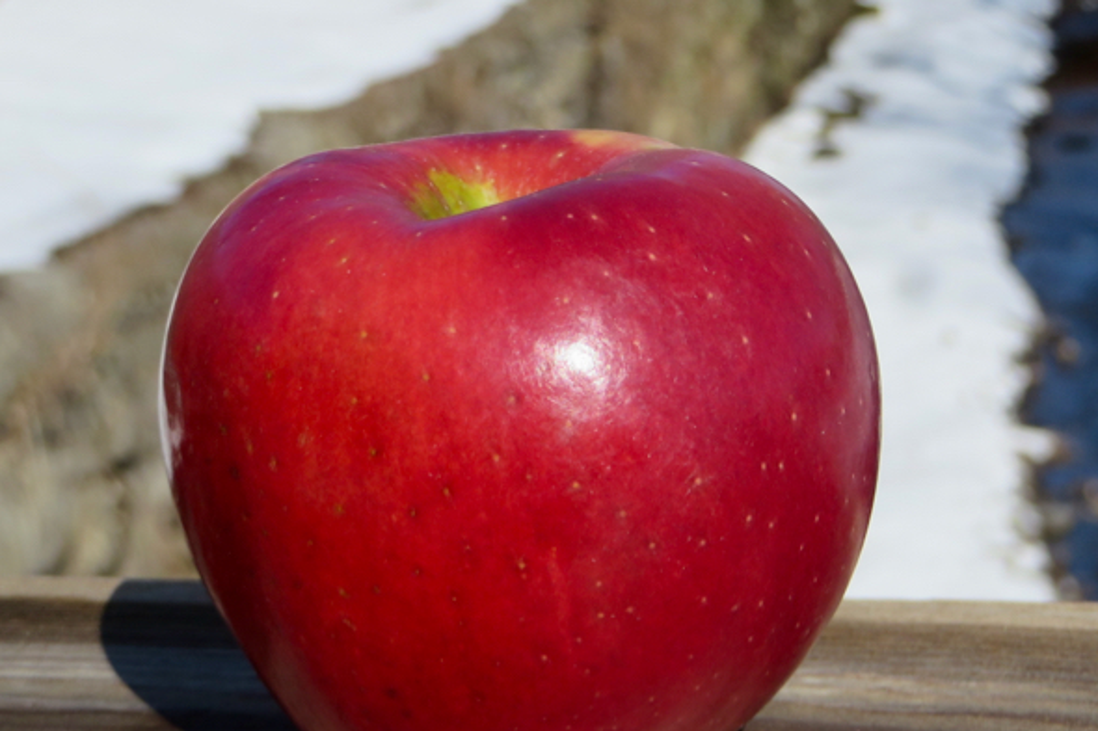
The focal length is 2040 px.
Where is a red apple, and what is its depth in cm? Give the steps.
Location: (520, 456)
Edge pixels: (168, 423), (871, 490)
Span in pixels = √((871 - 168)² + (490 - 423)²) = 706 px
Real span ≈ 7.9 cm
Depth = focal length · real span / span in pixels = 2040 · 7.9 / 706 = 22.8 cm
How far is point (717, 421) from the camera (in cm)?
22.7
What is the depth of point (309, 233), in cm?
23.1
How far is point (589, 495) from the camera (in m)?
0.222
